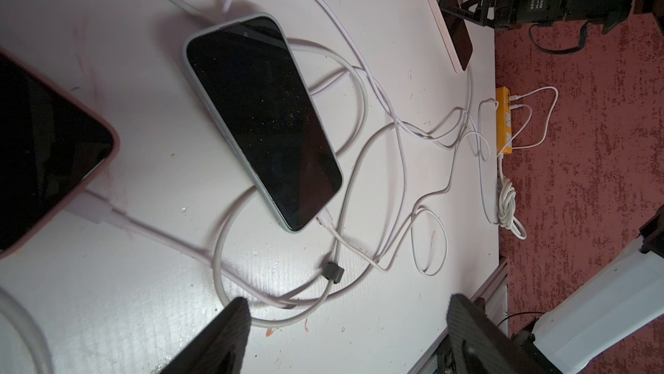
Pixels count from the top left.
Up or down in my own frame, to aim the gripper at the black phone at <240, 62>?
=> Go up.
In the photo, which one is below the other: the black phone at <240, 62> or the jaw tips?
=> In the photo, the jaw tips are below the black phone at <240, 62>.
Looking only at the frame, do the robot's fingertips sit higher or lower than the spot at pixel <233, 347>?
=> In the frame, the robot's fingertips appear higher than the spot at pixel <233, 347>.
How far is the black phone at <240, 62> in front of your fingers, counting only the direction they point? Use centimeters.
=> Roughly 11.9 cm ahead of the tips.
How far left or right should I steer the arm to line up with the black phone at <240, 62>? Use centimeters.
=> About 7.5 cm left, I think.
